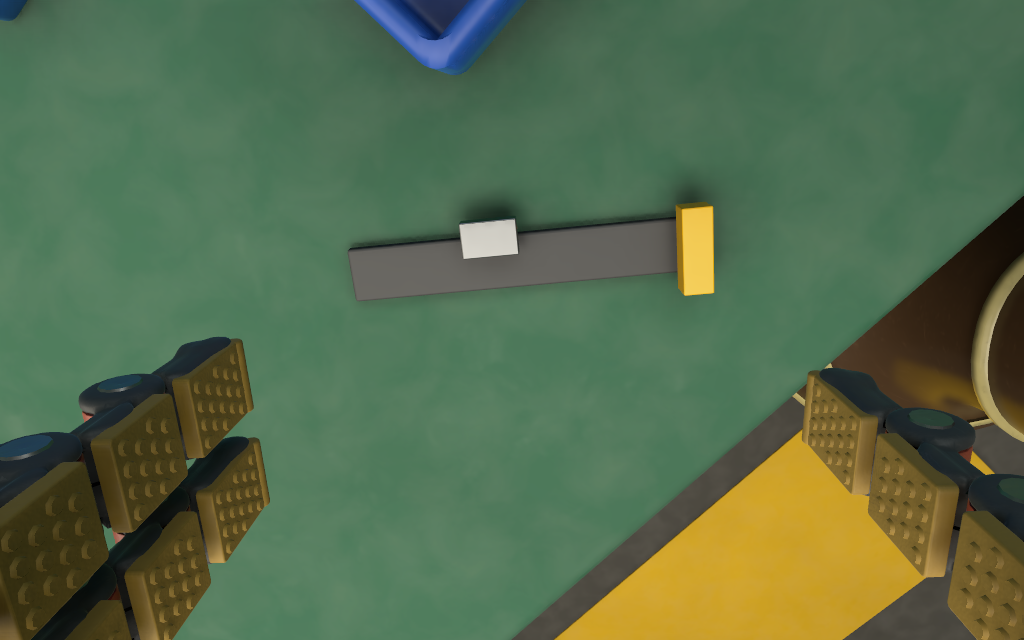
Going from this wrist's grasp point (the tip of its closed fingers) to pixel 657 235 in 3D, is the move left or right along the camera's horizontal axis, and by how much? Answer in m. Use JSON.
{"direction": "right", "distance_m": 0.085}

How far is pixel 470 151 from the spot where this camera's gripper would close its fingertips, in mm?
276

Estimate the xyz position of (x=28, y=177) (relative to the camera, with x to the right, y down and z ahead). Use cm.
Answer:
(-29.9, -8.8, 42.4)

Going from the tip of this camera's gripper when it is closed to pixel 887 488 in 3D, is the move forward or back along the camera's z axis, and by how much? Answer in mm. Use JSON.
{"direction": "back", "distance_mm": 39}

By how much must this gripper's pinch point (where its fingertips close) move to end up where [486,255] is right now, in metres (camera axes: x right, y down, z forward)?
(-0.019, -0.061, 0.241)

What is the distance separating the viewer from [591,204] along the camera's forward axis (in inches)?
16.56

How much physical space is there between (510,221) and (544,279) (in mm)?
46

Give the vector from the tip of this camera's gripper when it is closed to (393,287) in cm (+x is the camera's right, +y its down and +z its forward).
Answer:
(-7.8, -4.3, 26.4)

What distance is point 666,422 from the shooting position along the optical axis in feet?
1.522

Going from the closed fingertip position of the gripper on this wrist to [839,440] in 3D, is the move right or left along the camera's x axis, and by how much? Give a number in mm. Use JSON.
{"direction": "right", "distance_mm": 66}

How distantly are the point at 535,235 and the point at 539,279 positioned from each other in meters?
0.028

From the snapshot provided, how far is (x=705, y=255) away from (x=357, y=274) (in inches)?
8.33

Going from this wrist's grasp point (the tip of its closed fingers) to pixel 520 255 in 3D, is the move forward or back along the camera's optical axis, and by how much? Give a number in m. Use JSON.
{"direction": "forward", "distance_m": 0.256}

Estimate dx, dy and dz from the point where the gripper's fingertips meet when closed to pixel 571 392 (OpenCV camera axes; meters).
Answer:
(0.036, 0.026, 0.292)

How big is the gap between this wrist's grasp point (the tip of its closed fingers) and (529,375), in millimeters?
289

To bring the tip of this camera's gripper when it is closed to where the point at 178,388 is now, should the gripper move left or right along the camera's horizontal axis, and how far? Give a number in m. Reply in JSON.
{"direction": "left", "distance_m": 0.071}

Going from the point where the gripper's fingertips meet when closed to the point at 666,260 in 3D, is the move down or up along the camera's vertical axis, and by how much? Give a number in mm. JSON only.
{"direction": "up", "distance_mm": 59}

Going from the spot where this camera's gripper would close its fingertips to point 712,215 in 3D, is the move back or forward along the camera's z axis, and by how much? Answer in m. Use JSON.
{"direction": "forward", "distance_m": 0.225}

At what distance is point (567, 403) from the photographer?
18.17 inches

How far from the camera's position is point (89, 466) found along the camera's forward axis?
0.117 metres
